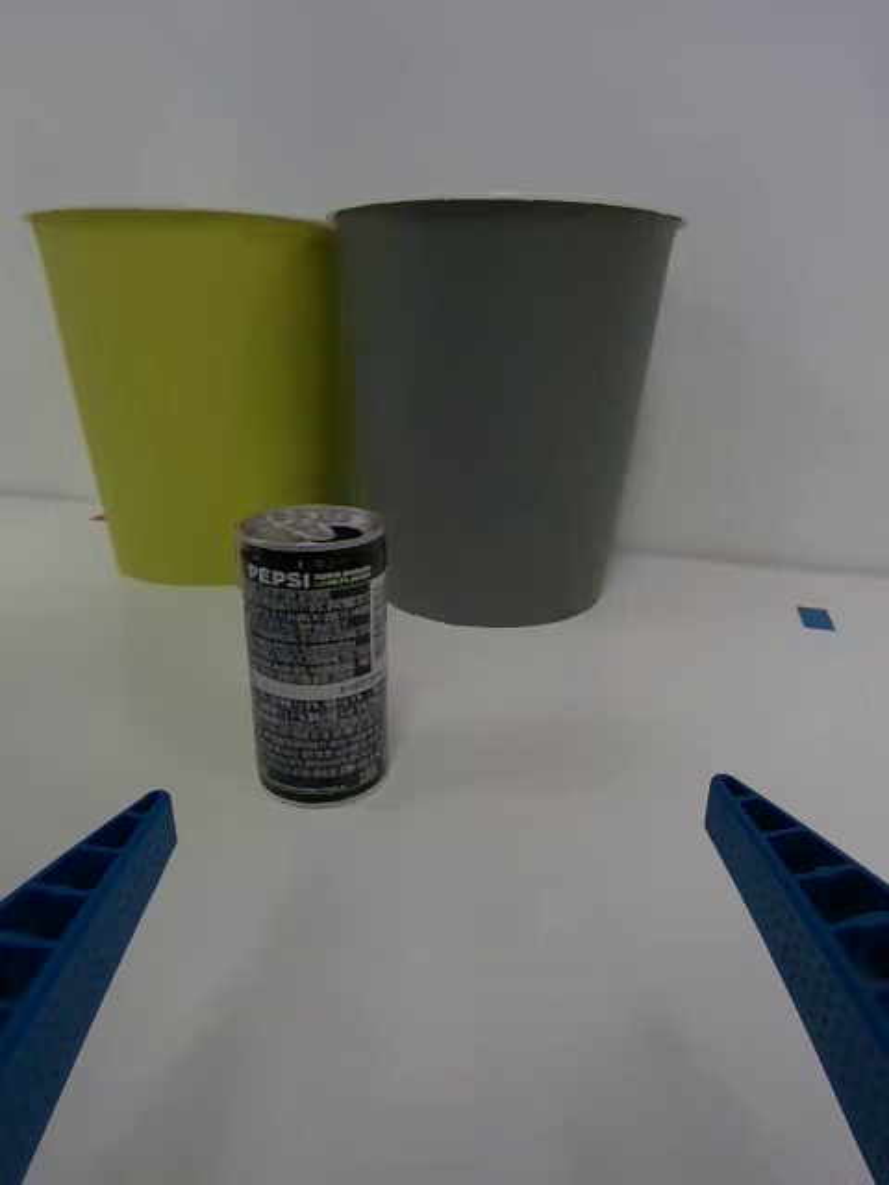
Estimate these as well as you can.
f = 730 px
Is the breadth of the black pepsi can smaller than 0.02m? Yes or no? no
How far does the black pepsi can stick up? 0.104m
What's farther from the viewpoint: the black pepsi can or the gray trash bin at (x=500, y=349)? the gray trash bin
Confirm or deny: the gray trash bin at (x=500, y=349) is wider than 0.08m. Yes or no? yes
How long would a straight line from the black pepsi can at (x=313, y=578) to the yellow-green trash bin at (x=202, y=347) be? 0.256m
